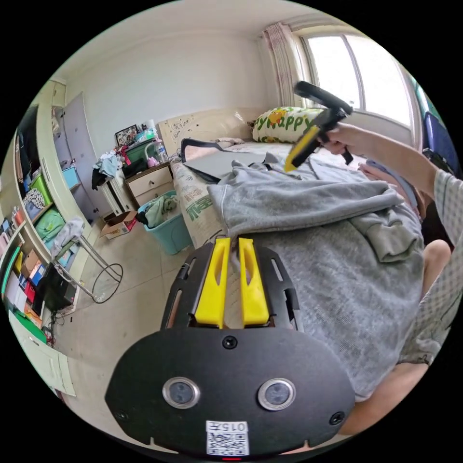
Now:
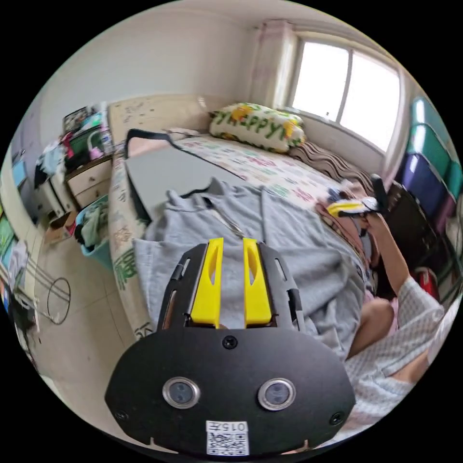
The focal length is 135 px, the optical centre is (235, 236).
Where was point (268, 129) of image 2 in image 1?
[304, 125]
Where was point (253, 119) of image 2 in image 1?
[289, 119]
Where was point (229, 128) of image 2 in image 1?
[269, 131]
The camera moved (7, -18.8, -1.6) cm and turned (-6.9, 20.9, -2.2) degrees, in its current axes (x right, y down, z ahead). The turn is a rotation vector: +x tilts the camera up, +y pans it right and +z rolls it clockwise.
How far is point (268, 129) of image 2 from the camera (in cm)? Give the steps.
Same point in image 1: (304, 125)
Lens distortion: too large to triangulate
Estimated depth ≈ 128.8 cm
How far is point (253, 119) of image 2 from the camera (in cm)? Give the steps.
Same point in image 1: (289, 119)
Lens distortion: too large to triangulate
Estimated depth ≈ 130.5 cm
